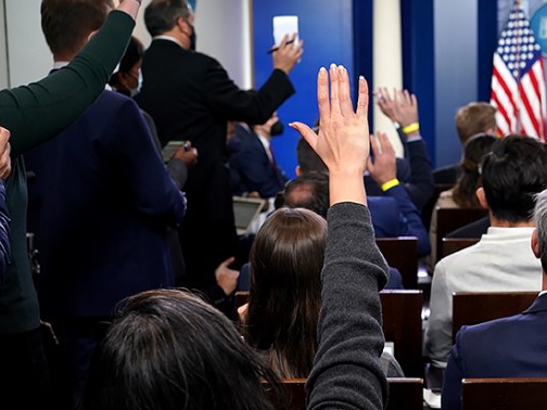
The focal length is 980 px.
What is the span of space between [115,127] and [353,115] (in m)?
1.53

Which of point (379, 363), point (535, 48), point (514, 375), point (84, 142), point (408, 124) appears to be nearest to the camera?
point (379, 363)

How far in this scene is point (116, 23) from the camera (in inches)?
87.0

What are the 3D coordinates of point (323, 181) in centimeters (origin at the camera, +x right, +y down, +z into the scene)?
(15, -7, 299)

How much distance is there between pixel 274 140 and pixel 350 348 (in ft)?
28.6

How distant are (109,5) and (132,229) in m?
0.66

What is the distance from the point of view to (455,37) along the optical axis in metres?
9.18

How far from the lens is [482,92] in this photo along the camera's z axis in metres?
9.40

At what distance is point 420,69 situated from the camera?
9395 millimetres

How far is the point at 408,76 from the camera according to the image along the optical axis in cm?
968

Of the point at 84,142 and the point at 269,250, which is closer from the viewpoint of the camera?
the point at 269,250

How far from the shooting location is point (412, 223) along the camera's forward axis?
12.4 ft

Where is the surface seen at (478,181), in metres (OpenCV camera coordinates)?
(0.91, -0.10, 4.28)

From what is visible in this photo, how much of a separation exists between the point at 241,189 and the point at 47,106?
4622 millimetres

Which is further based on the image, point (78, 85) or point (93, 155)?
point (93, 155)

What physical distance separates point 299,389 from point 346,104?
0.54 metres

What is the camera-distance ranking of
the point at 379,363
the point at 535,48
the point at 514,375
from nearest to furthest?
the point at 379,363
the point at 514,375
the point at 535,48

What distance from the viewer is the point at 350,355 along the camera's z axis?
3.91 feet

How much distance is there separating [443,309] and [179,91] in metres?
1.97

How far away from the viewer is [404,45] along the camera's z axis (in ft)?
31.8

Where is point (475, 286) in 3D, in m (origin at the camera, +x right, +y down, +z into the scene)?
(0.57, 0.23, 2.72)

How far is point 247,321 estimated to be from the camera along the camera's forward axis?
199cm

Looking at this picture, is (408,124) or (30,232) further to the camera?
(408,124)
